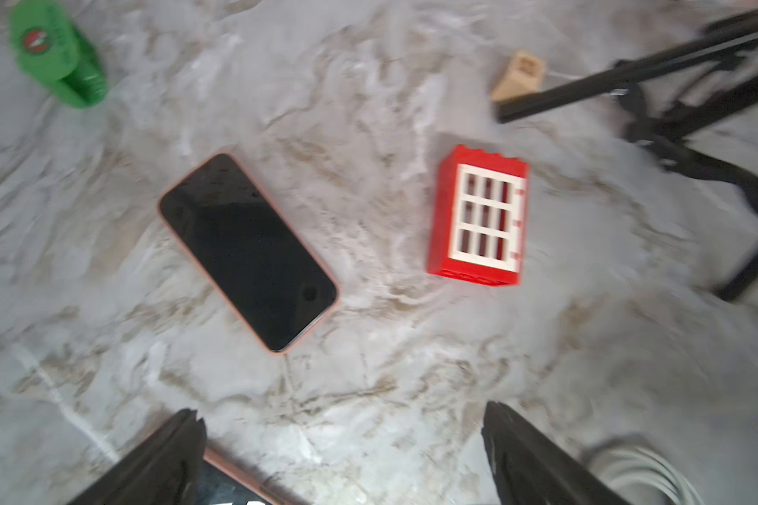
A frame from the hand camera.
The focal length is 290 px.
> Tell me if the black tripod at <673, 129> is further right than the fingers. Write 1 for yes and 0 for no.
1
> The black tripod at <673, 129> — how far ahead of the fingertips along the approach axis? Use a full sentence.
In the gripper's forward direction, the gap from the tips to the black tripod at <673, 129> measures 0.222 m.
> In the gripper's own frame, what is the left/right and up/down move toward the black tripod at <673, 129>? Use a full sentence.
To center the black tripod at <673, 129> on the tool axis, the gripper moves 0.299 m to the right and 0.065 m up.
